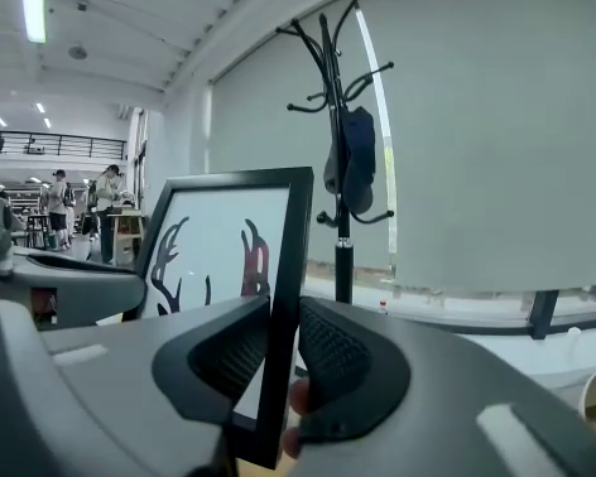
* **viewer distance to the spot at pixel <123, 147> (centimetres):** 472
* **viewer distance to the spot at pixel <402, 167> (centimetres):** 78
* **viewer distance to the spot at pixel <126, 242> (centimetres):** 216
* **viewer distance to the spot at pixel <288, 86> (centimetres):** 103
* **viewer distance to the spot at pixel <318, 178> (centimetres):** 104
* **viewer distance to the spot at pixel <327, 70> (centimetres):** 41
